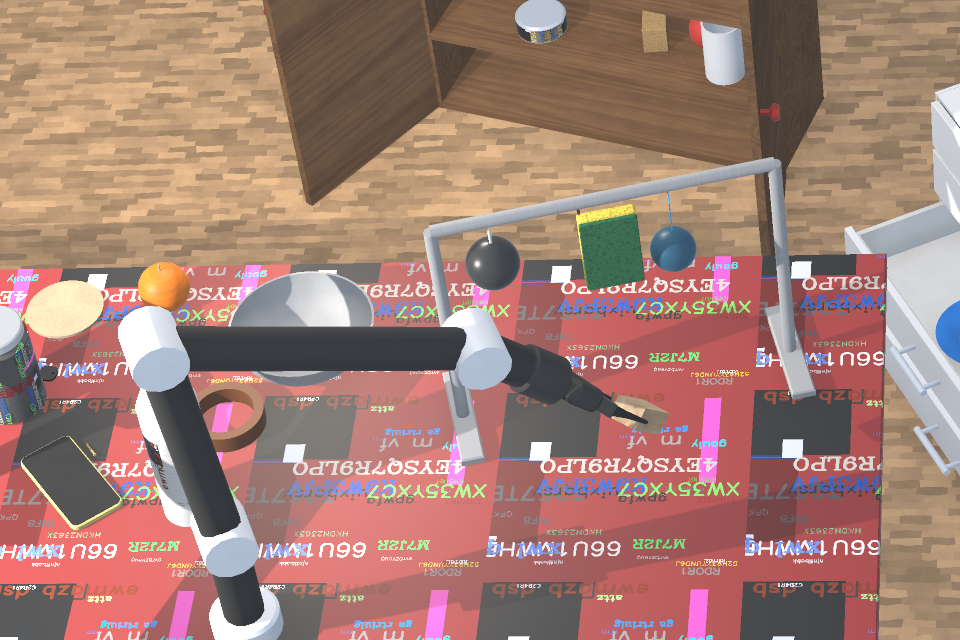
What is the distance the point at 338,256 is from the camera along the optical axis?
5654mm

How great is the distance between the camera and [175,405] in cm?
384.4

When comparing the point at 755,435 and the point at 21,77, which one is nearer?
the point at 755,435

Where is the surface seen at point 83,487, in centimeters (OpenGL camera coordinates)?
(-50.0, -21.1, -435.0)

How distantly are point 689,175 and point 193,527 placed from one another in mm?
725

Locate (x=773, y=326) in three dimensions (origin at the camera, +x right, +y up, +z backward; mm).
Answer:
(374, -8, -4396)

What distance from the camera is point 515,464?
4.30 metres

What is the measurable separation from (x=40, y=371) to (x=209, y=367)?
741mm

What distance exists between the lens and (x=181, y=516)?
4.28 meters

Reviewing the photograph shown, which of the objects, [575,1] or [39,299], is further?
[575,1]

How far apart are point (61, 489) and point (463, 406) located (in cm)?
51.8

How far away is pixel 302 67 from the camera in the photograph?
556.6 centimetres

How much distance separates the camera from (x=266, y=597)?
4148 mm

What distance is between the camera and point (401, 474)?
431.0 centimetres

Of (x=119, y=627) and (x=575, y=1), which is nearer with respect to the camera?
(x=119, y=627)

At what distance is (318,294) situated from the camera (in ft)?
14.80

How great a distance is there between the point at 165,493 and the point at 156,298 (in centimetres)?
36.3

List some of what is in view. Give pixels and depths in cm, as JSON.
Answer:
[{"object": "ball", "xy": [492, 263], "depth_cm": 414.9}, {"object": "phone", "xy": [71, 482], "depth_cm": 435.9}]
